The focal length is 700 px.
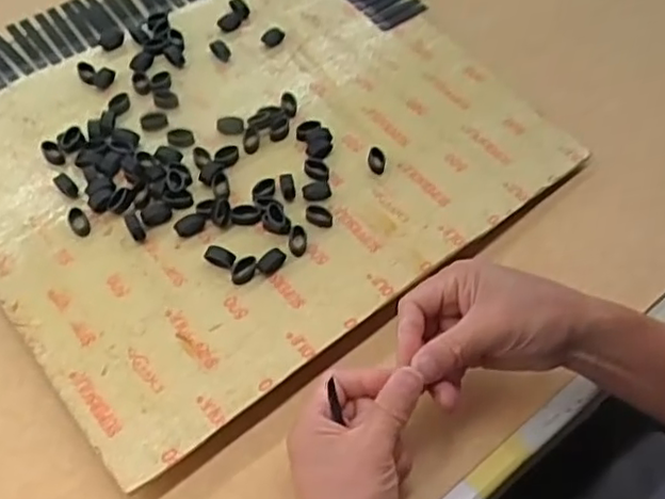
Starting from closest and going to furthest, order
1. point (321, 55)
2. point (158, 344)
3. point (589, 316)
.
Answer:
point (589, 316) < point (158, 344) < point (321, 55)

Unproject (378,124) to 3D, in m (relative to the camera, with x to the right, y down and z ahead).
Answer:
(0.039, -0.107, 0.600)

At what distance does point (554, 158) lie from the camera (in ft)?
1.944

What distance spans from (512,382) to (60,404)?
303 millimetres

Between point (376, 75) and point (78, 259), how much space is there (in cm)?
30.8

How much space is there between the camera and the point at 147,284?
501 mm

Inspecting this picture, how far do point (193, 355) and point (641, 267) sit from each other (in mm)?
333

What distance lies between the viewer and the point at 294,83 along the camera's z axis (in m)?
0.617

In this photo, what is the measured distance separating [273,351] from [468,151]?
245 mm

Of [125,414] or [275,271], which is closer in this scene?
[125,414]

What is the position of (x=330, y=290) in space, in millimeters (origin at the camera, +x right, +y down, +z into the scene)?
(-1, 29, 500)

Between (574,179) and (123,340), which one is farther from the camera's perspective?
(574,179)

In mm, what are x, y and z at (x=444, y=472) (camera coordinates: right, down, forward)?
(71, 141, 447)

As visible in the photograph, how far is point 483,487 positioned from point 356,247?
18.7 cm

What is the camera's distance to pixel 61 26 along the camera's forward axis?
2.116ft

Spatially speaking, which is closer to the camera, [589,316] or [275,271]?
[589,316]

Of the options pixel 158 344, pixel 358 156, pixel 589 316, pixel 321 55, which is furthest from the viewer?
pixel 321 55

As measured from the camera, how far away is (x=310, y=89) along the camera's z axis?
2.025 ft

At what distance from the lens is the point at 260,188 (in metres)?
0.542

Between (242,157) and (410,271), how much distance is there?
167mm

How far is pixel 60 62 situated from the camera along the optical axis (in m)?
0.621

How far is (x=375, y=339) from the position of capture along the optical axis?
1.650ft

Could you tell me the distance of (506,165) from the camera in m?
0.581
